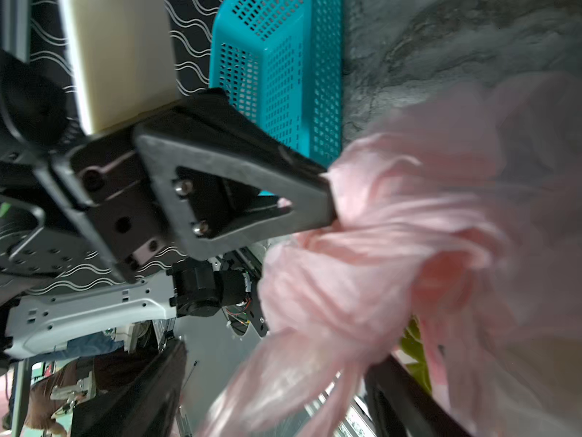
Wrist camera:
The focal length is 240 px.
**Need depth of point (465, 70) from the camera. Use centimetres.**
24.8

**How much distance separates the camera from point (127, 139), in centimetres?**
9.4

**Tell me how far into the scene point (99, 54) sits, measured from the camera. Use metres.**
0.085

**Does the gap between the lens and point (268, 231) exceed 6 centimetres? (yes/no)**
yes

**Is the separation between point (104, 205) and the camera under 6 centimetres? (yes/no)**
no

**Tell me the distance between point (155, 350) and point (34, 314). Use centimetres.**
137.2

